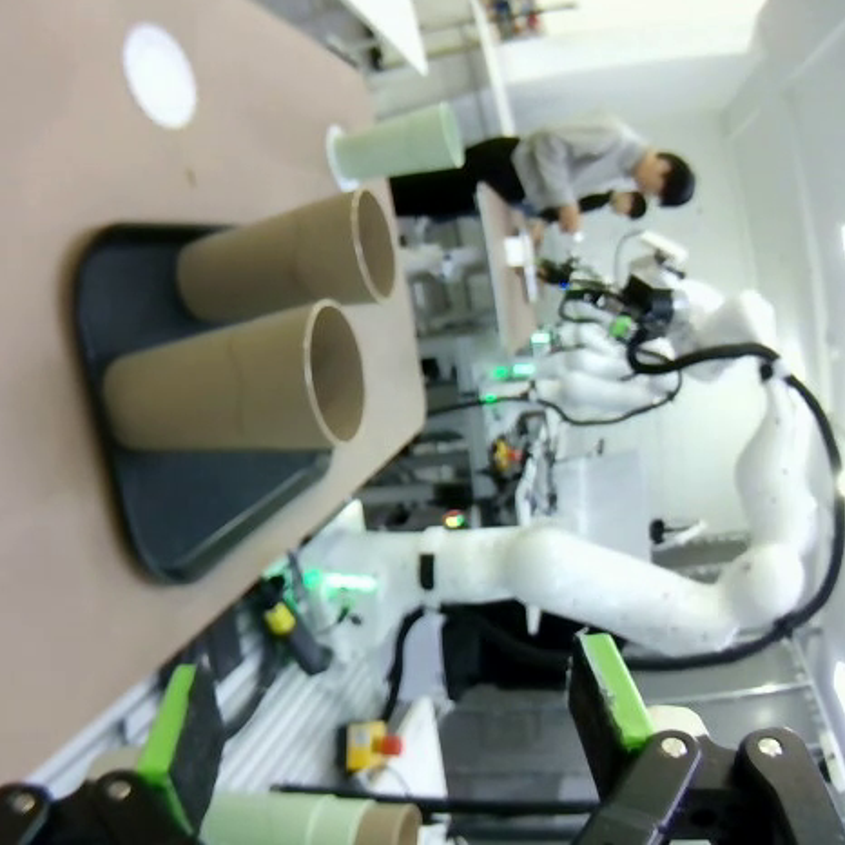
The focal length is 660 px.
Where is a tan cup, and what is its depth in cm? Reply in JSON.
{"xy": [327, 247], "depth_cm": 43.6}
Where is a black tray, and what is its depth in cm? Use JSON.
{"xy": [189, 505], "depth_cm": 49.5}
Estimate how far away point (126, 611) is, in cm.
42.0
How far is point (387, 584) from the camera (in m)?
0.950
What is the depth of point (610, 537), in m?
2.287
